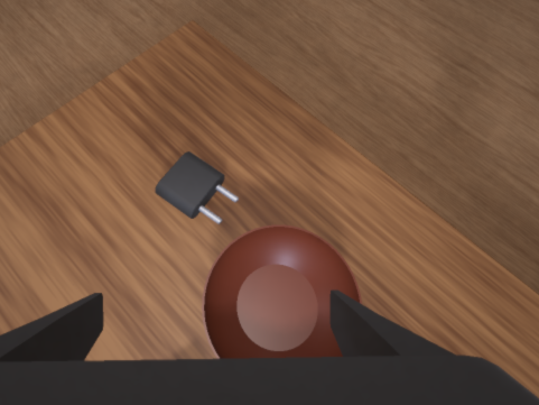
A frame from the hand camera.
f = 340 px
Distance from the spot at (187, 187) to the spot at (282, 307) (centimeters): 9.7 cm
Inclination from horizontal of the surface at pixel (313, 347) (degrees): 40°
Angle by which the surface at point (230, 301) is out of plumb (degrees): 51°
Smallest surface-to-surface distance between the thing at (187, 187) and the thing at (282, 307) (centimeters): 2.5 cm
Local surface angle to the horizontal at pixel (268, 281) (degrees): 0°
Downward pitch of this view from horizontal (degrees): 69°
